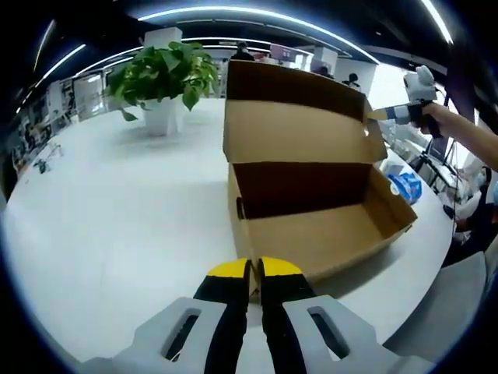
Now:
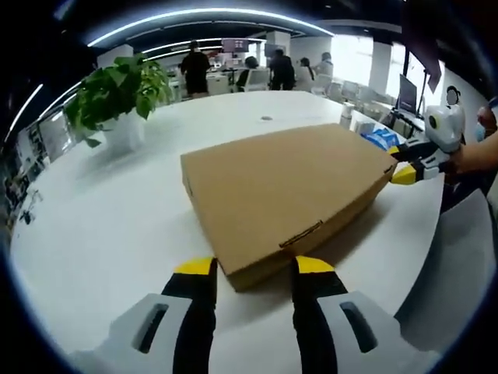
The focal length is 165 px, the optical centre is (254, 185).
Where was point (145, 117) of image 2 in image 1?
[189, 107]
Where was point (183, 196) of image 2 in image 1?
[214, 196]
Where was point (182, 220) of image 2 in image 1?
[210, 218]
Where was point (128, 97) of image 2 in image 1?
[175, 83]
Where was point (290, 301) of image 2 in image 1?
hidden
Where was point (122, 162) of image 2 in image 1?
[156, 144]
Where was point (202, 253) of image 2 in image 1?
[224, 255]
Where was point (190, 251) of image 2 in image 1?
[212, 250]
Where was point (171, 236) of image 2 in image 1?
[196, 231]
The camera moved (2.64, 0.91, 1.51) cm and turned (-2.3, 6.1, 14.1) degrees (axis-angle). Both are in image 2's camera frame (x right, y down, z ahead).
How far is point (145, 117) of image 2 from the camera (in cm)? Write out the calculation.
Same point in image 1: (189, 107)
Lens distortion: too large to triangulate
Depth by eye ≈ 31.7 cm
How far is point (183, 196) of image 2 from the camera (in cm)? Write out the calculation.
Same point in image 1: (214, 196)
Lens distortion: too large to triangulate
Depth by eye ≈ 26.1 cm
